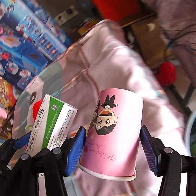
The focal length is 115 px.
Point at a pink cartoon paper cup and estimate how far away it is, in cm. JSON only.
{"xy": [114, 128], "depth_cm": 9.6}
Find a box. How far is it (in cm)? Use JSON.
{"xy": [52, 121], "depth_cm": 15.5}
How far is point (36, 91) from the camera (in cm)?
55.1
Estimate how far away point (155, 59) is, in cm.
65.5
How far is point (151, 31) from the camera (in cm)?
49.0
